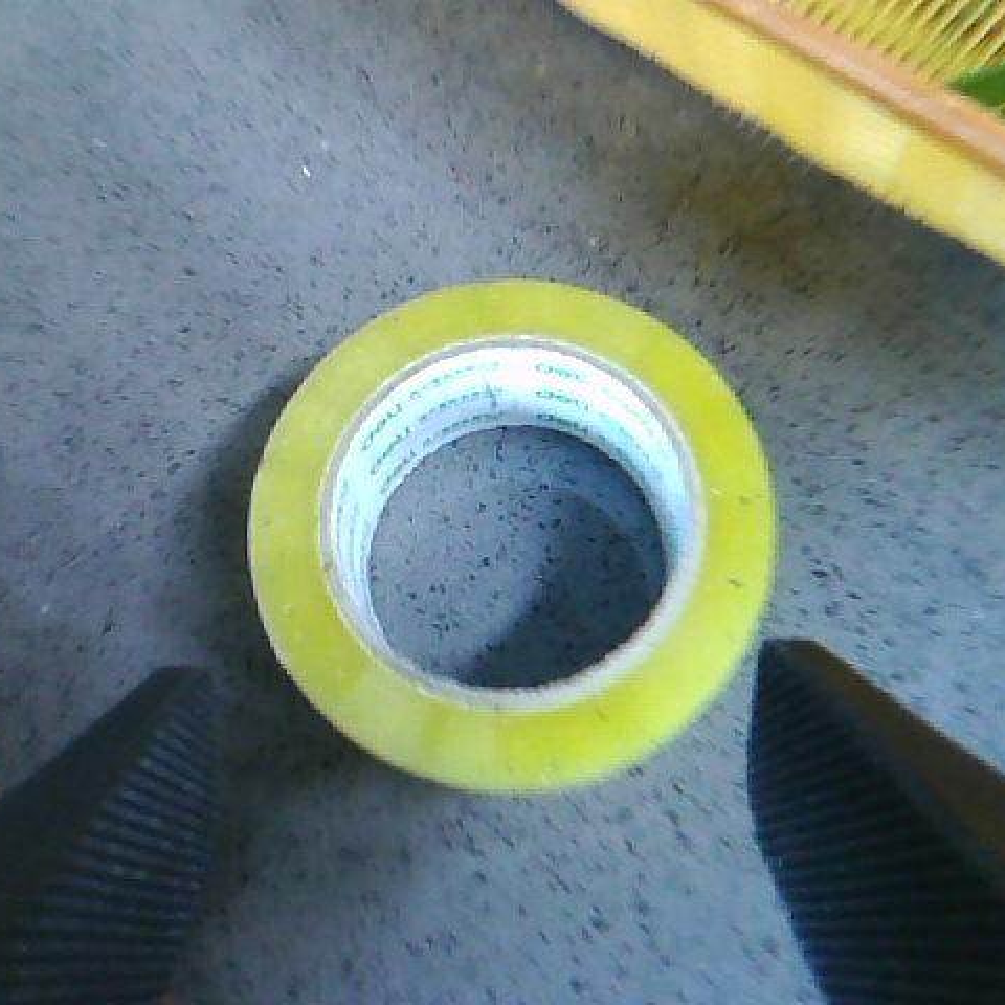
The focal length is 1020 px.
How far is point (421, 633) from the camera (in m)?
0.257
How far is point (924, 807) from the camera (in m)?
0.079
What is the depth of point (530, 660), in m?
0.253
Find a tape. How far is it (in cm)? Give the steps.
Location: (478, 356)
Endpoints: (329, 718), (694, 352)
Span in the image = √((694 - 329)² + (718 - 352)²) = 517 px
True span ≈ 11.2 cm
Depth = focal length · true span / span in the image = 1020 · 11.2 / 517 = 22.1 cm
